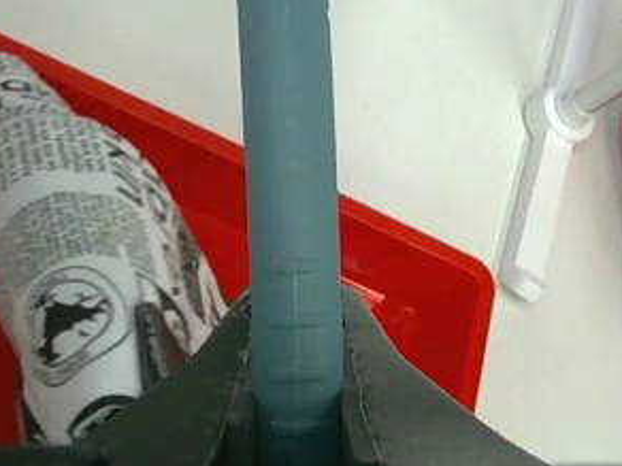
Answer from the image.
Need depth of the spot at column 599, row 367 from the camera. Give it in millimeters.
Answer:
683 mm, roughly.
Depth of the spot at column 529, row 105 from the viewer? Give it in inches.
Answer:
The depth is 28.8 in.
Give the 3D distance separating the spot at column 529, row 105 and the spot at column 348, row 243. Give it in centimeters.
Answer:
My estimate is 26.8 cm.
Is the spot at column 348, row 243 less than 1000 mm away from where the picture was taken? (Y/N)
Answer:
Y
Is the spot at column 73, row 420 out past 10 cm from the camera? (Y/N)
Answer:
Y
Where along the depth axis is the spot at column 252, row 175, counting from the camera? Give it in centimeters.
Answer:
I'd say 9.9 cm.
